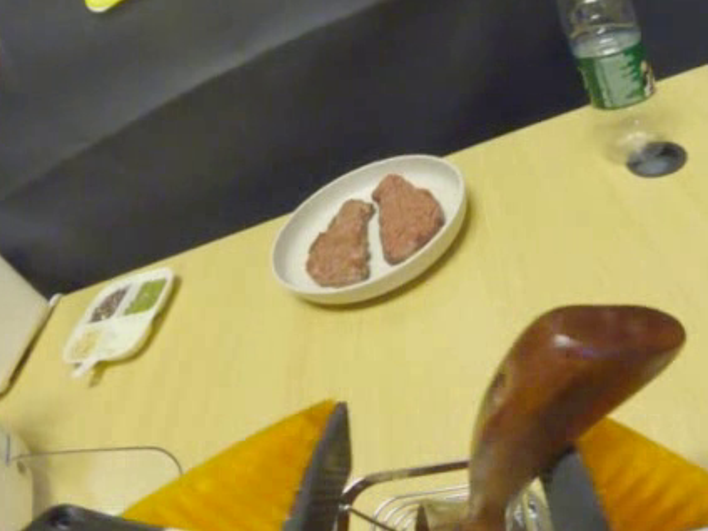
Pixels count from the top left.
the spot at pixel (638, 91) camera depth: 35.8 centimetres
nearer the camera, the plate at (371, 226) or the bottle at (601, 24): the bottle
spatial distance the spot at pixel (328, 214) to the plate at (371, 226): 6.9 centimetres
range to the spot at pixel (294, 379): 40.9 centimetres
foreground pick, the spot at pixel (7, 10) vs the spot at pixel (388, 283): the spot at pixel (388, 283)
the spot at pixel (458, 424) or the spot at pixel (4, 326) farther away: the spot at pixel (4, 326)
